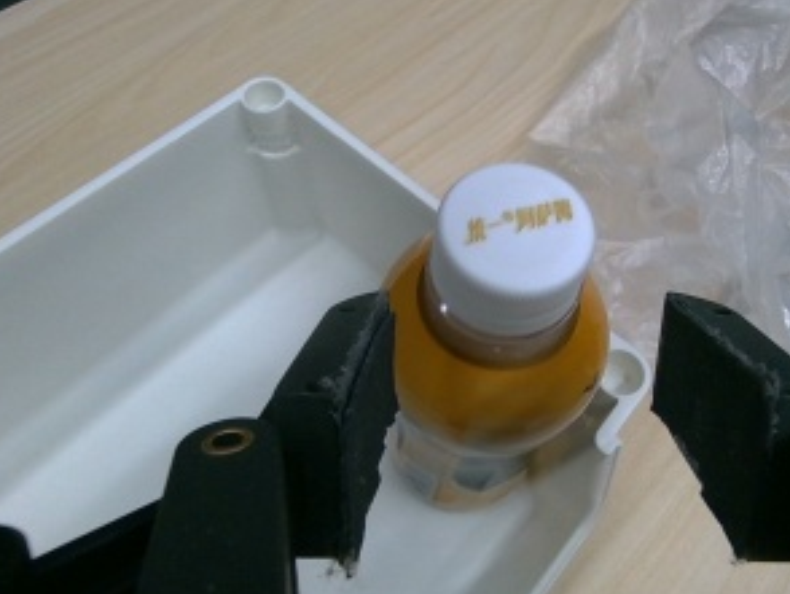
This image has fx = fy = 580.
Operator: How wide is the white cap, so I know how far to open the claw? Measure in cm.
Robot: about 2.7 cm
